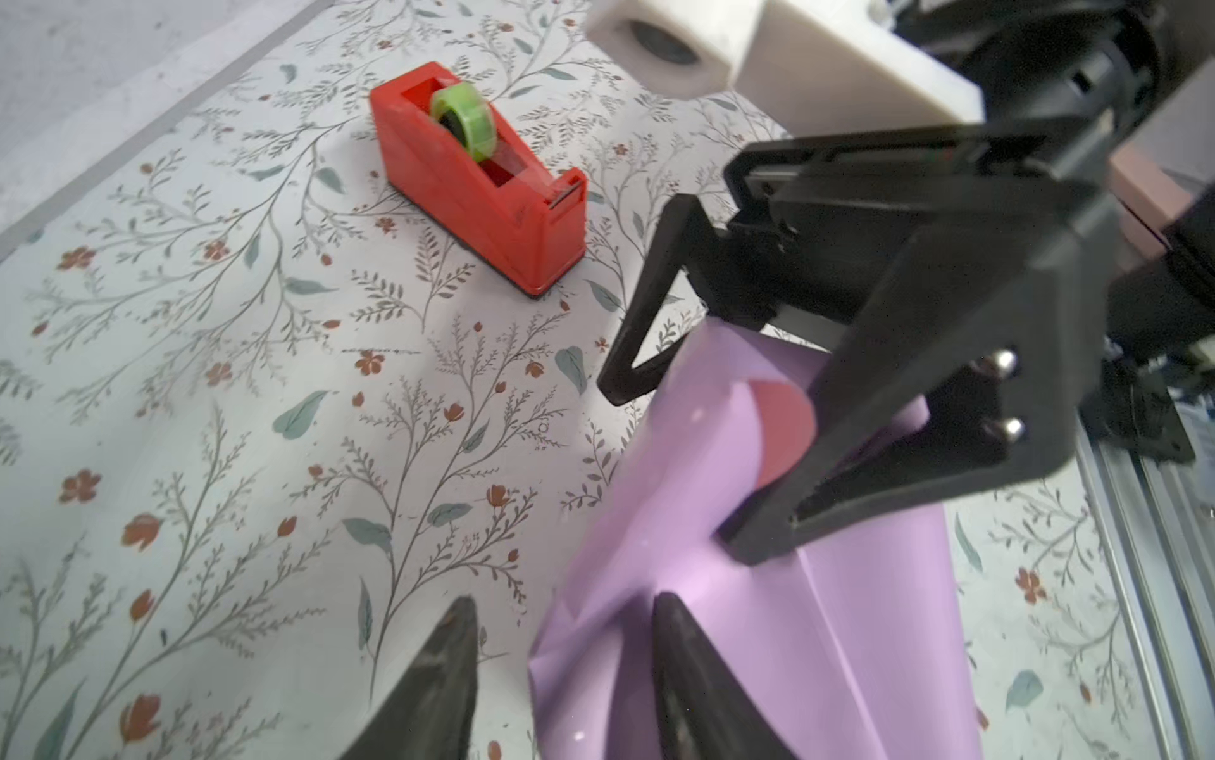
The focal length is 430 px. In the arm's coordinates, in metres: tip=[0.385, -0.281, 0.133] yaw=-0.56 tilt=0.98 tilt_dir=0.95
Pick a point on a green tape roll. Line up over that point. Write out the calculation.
Green tape roll: pixel (462, 112)
Spot straight below the gripper: (578, 616)
Gap right in the picture: about -0.066 m
Gap up in the picture: about 0.256 m
Picture right, in the arm's axes = (cos(yaw), sin(yaw)) = (cos(-0.56), sin(-0.56)) = (0.847, -0.531)
Picture up, in the arm's axes = (-sin(yaw), cos(yaw)) = (0.531, 0.847)
Move = gap right * picture right + gap up * picture up = -0.066 * (0.847, -0.531) + 0.256 * (0.531, 0.847) = (0.080, 0.252) m
New position = tip + move = (0.385, -0.281) + (0.080, 0.252) = (0.465, -0.029) m
Length of the move = sqrt(0.080^2 + 0.252^2) = 0.264 m
Already lined up (within 0.02 m)? 0.264 >= 0.02, so no
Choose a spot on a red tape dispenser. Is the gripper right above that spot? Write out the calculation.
Red tape dispenser: pixel (478, 180)
Spot straight below the gripper: (578, 616)
Gap right in the picture: about -0.055 m
Gap up in the picture: about 0.222 m
Picture right, in the arm's axes = (cos(yaw), sin(yaw)) = (cos(-0.56), sin(-0.56)) = (0.847, -0.531)
Picture up, in the arm's axes = (-sin(yaw), cos(yaw)) = (0.531, 0.847)
Move = gap right * picture right + gap up * picture up = -0.055 * (0.847, -0.531) + 0.222 * (0.531, 0.847) = (0.071, 0.217) m
New position = tip + move = (0.385, -0.281) + (0.071, 0.217) = (0.456, -0.064) m
Length of the move = sqrt(0.071^2 + 0.217^2) = 0.228 m
Lined up (within 0.02 m)? 0.228 >= 0.02, so no
